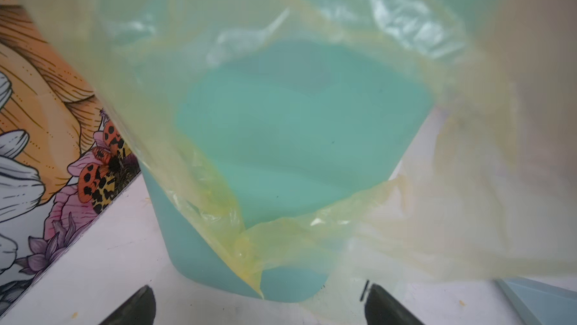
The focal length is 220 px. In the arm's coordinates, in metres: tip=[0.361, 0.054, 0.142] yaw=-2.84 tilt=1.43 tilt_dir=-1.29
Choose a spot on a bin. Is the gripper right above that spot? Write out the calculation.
Bin: pixel (294, 140)
Going straight down, the gripper lands: below the picture
Offset right in the picture ≈ 0.012 m
Offset up in the picture ≈ 0.045 m
Picture right, in the arm's axes = (cos(yaw), sin(yaw)) = (cos(-2.84), sin(-2.84)) = (-0.955, -0.297)
Picture up, in the arm's axes = (-sin(yaw), cos(yaw)) = (0.297, -0.955)
Move = offset right * picture right + offset up * picture up = 0.012 * (-0.955, -0.297) + 0.045 * (0.297, -0.955) = (0.002, -0.047) m
Target = tip + move = (0.361, 0.054) + (0.002, -0.047) = (0.363, 0.007) m
Length of the move = sqrt(0.002^2 + (-0.047)^2) = 0.047 m
Lined up (within 0.02 m)? 0.047 >= 0.02, so no
